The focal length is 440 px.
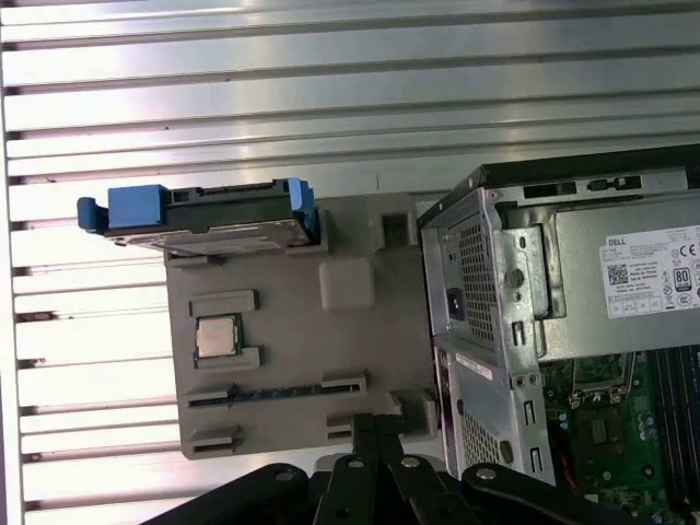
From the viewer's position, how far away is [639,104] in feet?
1.287

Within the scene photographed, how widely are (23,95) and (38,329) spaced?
0.680 ft

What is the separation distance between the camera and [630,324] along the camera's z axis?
222 millimetres

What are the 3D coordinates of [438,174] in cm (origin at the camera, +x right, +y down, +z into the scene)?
(8.0, -8.3, 38.5)

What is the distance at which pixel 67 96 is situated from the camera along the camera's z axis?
1.250 feet

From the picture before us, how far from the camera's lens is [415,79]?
388 mm

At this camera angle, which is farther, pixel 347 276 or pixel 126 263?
pixel 126 263

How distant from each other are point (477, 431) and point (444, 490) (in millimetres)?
183

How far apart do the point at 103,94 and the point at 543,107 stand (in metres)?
0.394

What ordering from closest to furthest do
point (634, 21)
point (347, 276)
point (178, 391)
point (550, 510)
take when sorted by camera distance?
1. point (550, 510)
2. point (347, 276)
3. point (178, 391)
4. point (634, 21)

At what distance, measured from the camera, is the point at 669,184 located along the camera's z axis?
8.50 inches

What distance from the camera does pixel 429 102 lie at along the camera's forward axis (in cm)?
38.7

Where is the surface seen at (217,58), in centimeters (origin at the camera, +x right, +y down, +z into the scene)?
(-11.6, -18.7, 38.5)

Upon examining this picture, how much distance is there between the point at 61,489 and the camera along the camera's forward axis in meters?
0.366

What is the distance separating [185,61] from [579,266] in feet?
1.180

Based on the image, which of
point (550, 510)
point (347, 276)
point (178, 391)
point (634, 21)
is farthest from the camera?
point (634, 21)

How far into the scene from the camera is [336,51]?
38.7 centimetres

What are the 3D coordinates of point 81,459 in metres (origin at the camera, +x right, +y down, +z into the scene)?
(-0.228, 0.165, 0.368)

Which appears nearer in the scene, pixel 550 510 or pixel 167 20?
pixel 550 510

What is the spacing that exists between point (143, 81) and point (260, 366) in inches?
10.75

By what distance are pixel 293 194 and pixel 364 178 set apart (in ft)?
0.583

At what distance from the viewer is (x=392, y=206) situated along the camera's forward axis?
377 mm
